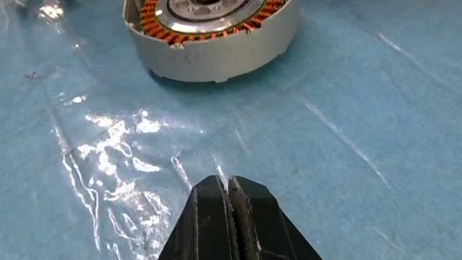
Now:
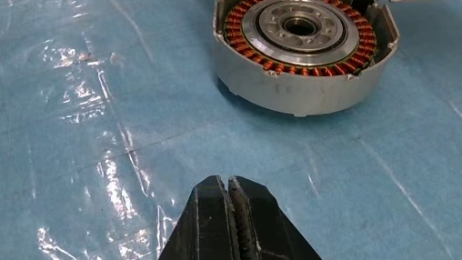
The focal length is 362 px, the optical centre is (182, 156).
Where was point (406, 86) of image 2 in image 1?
[333, 30]
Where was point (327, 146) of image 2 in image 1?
[256, 104]
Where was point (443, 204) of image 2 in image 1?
[375, 133]
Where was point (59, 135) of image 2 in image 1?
[8, 151]
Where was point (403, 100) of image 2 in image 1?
[330, 44]
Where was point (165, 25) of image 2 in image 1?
[101, 30]
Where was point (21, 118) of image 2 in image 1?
out of view
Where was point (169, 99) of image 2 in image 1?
[105, 96]
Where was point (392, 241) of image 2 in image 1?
[325, 179]
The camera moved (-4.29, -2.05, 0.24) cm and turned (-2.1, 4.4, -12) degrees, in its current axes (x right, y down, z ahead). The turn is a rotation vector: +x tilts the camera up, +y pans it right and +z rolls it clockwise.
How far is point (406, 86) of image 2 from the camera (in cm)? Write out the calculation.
In image 1: (333, 30)
Lens distortion: small
Without the rotation = (333, 30) rotated by (2.1, -4.4, 12) degrees = (327, 50)
Shift in x = 327 − 406 = -79 px
Pixels from centre = 327 − 182 = 145 px
Depth = (focal length × move right − pixels from centre × move ahead) / shift = (362 × (-4.29) − 145 × 0.24) / (-79) = (-1552.98 − 34.8) / (-79) = -1587.78 / (-79) = 20.1 cm
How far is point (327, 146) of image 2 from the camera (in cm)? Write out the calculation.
In image 1: (256, 104)
Lens distortion: small
Without the rotation = (256, 104) rotated by (2.1, -4.4, 12) degrees = (238, 105)
Shift in x = 238 − 327 = -89 px
Pixels from centre = 238 − 182 = 56 px
Depth = (focal length × move right − pixels from centre × move ahead) / shift = (362 × (-4.29) − 56 × 0.24) / (-89) = (-1552.98 − 13.44) / (-89) = -1566.42 / (-89) = 17.6 cm
